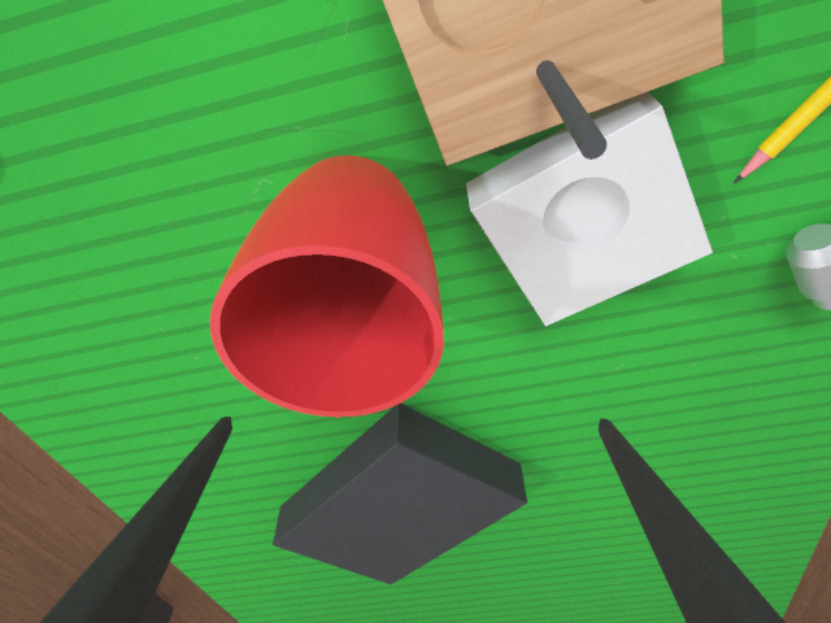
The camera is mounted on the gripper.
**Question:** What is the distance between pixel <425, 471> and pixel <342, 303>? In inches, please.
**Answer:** 5 in

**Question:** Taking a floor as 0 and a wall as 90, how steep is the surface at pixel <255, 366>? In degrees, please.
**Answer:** 89 deg

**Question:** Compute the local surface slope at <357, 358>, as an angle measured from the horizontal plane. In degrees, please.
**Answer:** 86 deg

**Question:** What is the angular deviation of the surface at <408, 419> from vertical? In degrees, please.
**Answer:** 0 deg

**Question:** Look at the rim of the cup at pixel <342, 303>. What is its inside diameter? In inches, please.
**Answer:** 3 in

